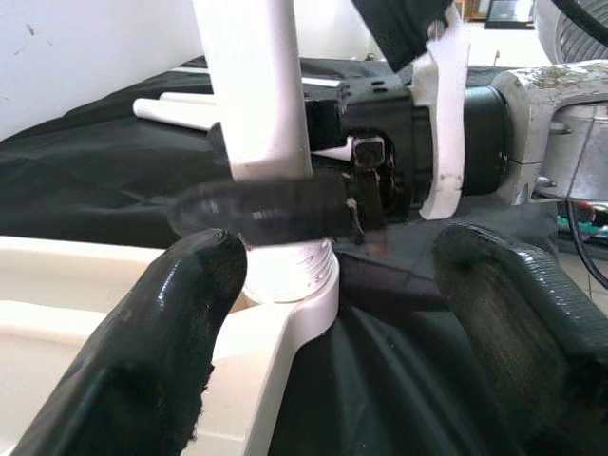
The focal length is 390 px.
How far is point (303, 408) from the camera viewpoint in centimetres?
20.3

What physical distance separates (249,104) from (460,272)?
0.09m

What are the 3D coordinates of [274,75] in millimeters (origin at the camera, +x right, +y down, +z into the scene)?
(-12, -52, 131)

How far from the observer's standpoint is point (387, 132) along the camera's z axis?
0.436ft

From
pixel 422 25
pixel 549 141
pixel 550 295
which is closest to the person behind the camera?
pixel 550 295

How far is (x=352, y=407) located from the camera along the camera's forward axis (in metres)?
0.20

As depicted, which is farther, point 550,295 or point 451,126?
point 451,126

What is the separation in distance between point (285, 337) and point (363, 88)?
0.13 meters

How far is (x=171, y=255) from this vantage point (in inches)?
2.99

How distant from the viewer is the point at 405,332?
23.4 centimetres

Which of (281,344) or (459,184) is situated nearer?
(459,184)

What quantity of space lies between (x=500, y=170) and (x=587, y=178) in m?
0.03

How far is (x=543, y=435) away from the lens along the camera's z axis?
0.203 feet

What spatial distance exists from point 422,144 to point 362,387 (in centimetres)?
13.9

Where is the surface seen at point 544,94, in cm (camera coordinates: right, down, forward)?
(8.3, -4.6, 13.3)

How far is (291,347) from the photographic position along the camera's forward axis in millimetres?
216

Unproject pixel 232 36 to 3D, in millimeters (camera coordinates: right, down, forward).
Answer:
(-25, -64, 127)

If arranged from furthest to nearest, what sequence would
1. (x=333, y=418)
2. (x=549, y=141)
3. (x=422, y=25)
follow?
(x=333, y=418), (x=549, y=141), (x=422, y=25)

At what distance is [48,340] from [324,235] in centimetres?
19.1

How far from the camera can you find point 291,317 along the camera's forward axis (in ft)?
0.68

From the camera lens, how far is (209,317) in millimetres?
77

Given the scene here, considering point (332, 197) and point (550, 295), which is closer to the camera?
point (550, 295)
